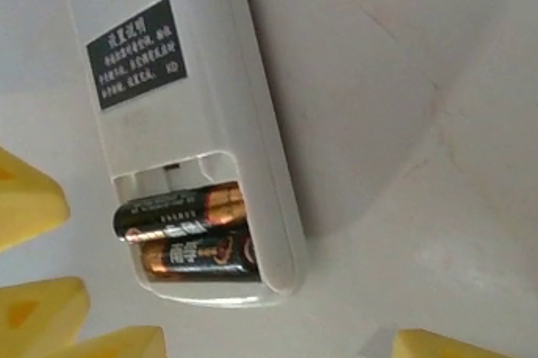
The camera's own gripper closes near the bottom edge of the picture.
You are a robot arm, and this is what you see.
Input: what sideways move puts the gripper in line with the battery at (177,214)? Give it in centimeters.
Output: Roughly 2.3 centimeters to the left.
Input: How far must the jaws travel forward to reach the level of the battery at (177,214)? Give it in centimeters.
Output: About 4.8 centimeters, forward only.
